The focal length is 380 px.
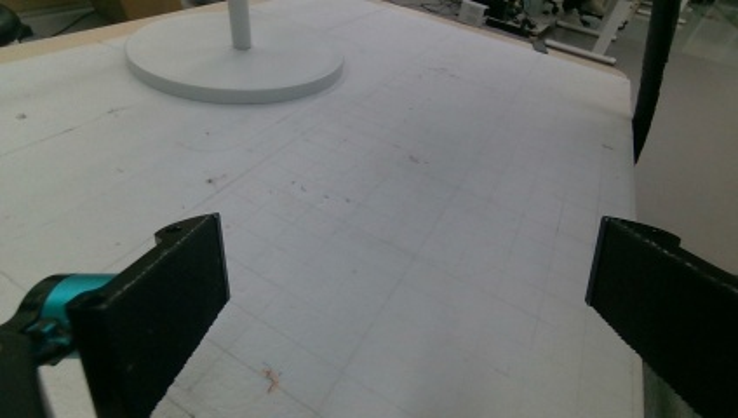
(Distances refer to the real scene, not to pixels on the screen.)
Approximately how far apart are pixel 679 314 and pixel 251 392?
0.144m

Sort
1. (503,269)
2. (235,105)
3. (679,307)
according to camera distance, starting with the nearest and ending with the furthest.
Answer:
(679,307) < (503,269) < (235,105)

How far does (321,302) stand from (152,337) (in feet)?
0.400

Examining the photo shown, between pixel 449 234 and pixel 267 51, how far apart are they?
10.99 inches

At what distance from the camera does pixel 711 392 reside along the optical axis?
6.3cm

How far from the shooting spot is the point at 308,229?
8.78 inches

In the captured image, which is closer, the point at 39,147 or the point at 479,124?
the point at 39,147

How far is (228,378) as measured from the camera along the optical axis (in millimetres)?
154

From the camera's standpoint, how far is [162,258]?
0.239ft

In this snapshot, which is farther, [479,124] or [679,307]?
[479,124]

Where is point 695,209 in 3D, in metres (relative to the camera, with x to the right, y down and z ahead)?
(1.081, 0.002, 1.242)

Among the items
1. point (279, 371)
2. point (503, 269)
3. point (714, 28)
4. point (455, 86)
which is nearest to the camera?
point (279, 371)

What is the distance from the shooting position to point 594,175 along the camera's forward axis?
1.023 feet

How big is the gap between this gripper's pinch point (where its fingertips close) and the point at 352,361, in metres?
0.081

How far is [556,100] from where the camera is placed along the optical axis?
0.421 metres

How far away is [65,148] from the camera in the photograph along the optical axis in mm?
246

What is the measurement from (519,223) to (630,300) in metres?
0.181

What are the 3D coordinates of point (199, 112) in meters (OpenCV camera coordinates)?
(-0.136, -0.078, 0.302)

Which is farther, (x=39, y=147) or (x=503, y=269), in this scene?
(x=39, y=147)

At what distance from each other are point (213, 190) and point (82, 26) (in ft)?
7.663

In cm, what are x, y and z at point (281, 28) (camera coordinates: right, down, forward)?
(-10.4, -21.2, 44.2)

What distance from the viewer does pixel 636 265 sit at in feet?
0.250

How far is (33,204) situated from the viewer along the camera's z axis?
20.8 centimetres

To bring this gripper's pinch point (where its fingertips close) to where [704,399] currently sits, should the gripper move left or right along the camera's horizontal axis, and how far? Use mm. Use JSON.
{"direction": "right", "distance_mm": 47}

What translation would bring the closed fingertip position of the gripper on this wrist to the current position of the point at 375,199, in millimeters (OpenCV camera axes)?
(-6, -14, 137)

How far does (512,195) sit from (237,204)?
0.190 m

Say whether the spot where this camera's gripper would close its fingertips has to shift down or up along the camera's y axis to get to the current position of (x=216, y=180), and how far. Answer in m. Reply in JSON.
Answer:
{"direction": "up", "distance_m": 0.026}
